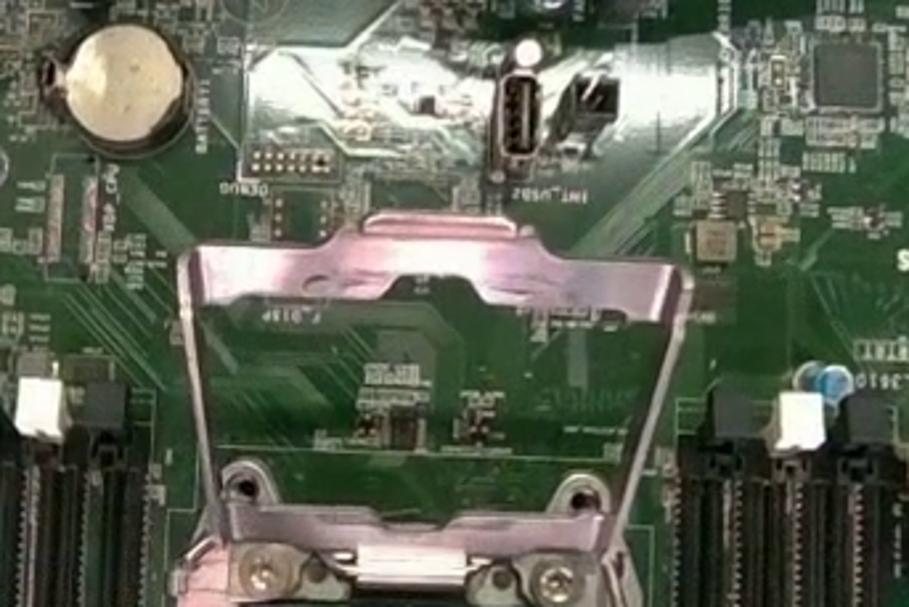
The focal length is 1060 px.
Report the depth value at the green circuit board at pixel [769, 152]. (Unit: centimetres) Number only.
17.8
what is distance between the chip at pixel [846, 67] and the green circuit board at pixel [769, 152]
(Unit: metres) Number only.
0.020
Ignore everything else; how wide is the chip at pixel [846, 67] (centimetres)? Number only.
1.1
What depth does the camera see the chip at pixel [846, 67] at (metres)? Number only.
0.179
